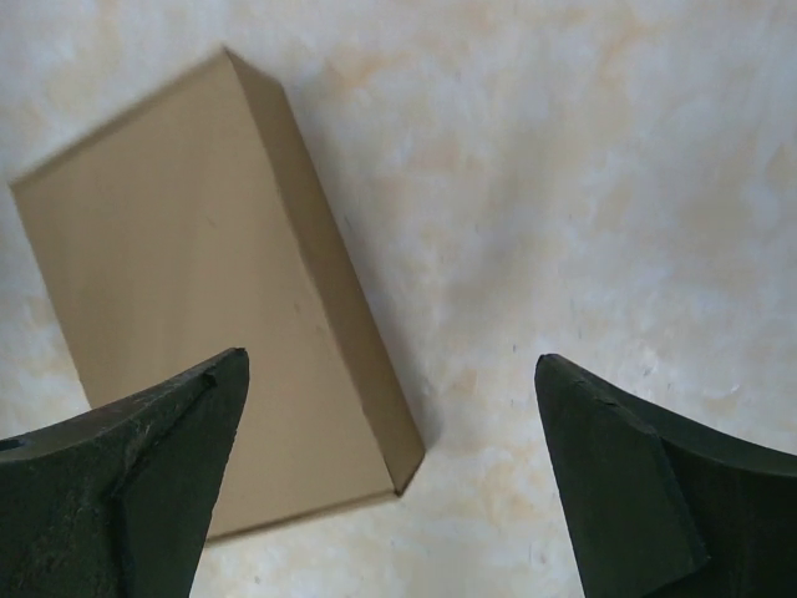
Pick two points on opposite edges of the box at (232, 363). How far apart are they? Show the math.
True size ≈ 25.7 cm
Opposite edges: (133, 110), (293, 518)
Size in the image = sqrt((293 - 133)^2 + (518 - 110)^2) = 438 px
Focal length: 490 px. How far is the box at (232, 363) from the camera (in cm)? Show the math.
Distance from the camera = focal length * true size / size in the image = 490 * 25.7 / 438 = 28.8 cm
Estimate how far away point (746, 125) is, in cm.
25.7
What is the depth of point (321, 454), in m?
0.27
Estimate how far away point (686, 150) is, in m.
0.27
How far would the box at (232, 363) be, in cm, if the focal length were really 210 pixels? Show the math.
Distance from the camera = focal length * true size / size in the image = 210 * 25.7 / 438 = 12.3 cm
